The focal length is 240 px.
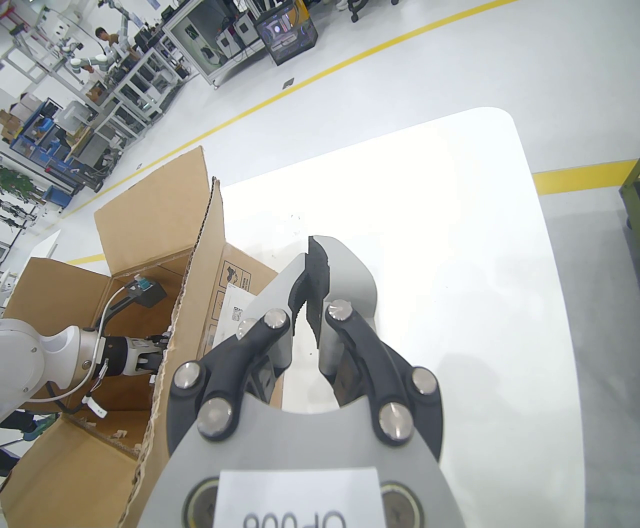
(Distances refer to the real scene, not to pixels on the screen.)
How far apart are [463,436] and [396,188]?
1.087 ft

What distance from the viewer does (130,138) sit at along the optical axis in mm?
4227

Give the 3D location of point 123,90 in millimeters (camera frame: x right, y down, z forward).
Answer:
(-3130, -2719, 3713)

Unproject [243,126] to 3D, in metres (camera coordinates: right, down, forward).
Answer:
(-0.667, -1.240, 2.288)

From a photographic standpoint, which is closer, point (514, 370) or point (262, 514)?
point (262, 514)

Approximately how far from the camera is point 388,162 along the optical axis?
0.416 meters

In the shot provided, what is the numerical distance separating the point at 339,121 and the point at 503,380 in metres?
1.719

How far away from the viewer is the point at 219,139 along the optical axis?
2.431 metres

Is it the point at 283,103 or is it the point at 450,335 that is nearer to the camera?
the point at 450,335

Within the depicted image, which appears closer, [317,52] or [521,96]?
[521,96]

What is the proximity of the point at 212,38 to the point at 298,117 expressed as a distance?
2240 mm

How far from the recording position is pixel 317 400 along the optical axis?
0.325 meters

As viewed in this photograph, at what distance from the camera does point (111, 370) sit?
0.320 metres

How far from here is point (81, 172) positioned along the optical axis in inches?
154.86

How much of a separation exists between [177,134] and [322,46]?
2.205 meters

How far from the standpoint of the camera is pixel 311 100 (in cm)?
187.8

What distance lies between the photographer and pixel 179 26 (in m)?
2.696
